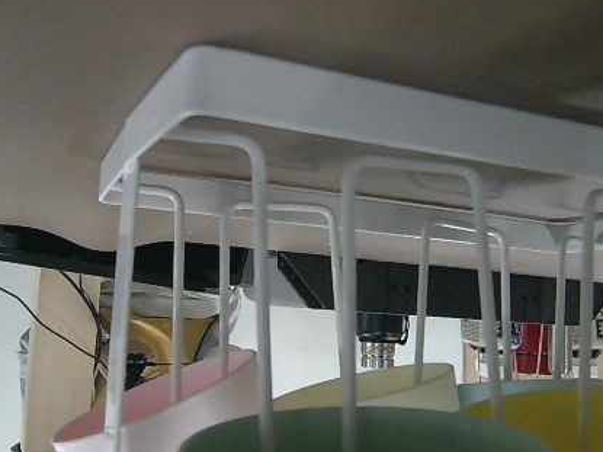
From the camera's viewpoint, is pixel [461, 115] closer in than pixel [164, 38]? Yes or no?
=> No
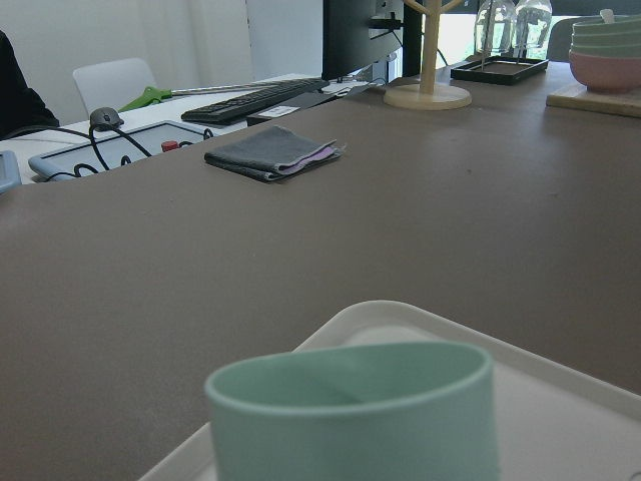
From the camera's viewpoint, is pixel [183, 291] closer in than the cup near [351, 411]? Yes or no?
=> No
